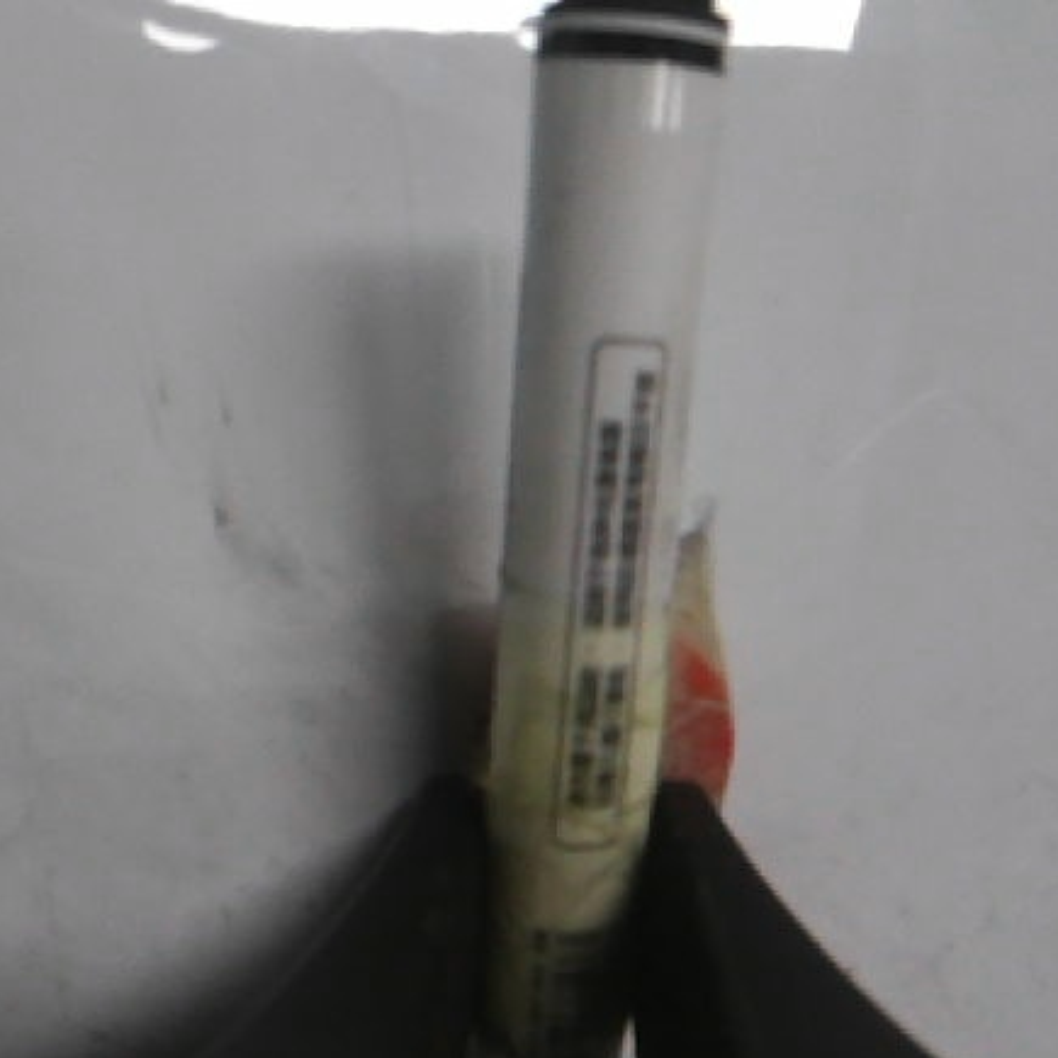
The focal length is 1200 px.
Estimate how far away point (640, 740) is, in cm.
9.4
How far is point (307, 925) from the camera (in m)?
0.111
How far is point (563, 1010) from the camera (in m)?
0.095
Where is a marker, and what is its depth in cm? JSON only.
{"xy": [626, 91], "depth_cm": 7.9}
